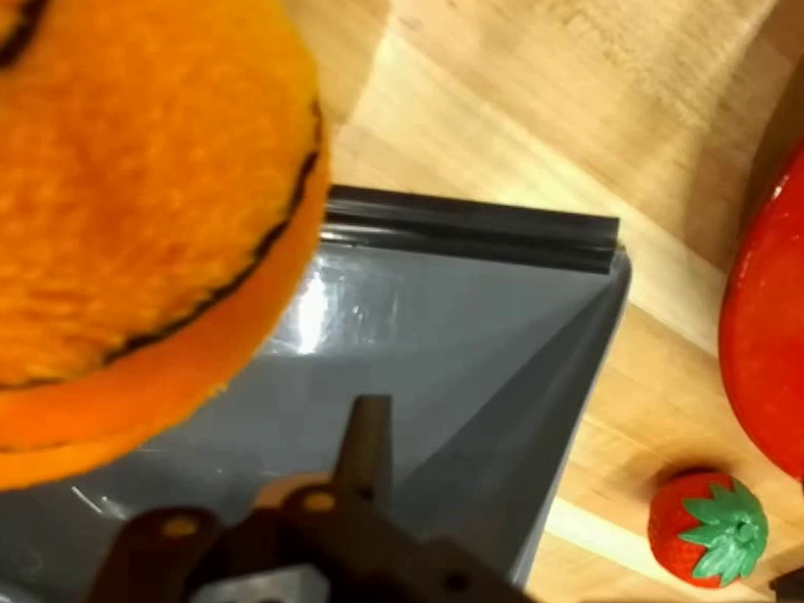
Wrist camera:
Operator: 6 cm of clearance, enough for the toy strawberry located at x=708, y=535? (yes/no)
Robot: yes
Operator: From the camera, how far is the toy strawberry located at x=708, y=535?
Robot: I'd estimate 28.0 cm.
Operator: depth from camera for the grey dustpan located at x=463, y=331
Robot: Approximately 24.3 cm.
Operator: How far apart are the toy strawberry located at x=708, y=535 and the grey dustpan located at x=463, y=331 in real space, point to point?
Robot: I'd say 12.2 cm.
